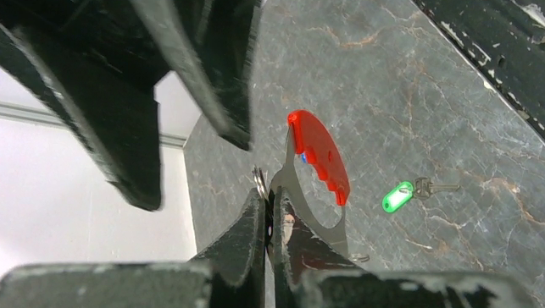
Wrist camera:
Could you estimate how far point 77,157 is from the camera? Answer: 91.1 cm.
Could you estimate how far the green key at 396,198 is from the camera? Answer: 43.5 cm.
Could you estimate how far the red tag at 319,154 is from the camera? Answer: 20.1 cm.
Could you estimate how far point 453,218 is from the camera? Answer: 37.5 cm.
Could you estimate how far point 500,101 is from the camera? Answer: 35.3 cm.
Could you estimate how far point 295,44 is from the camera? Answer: 67.0 cm.
